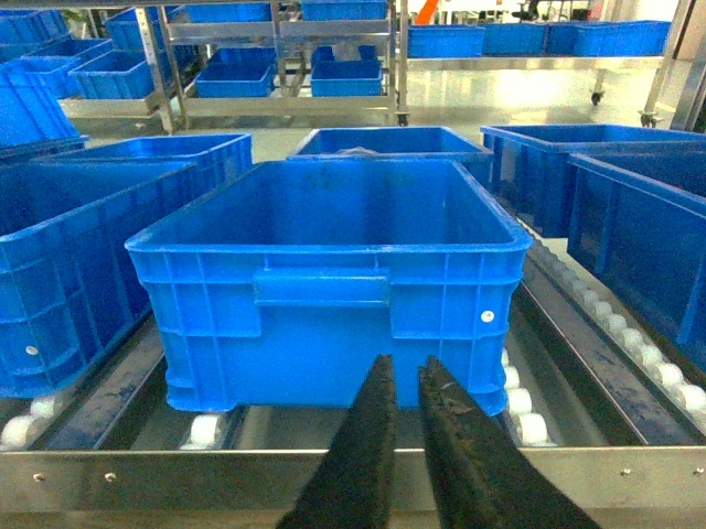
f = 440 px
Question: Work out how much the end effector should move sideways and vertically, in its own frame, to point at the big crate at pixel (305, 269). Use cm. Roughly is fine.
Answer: left by 6, down by 10

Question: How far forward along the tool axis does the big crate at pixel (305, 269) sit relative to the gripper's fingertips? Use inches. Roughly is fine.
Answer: 8

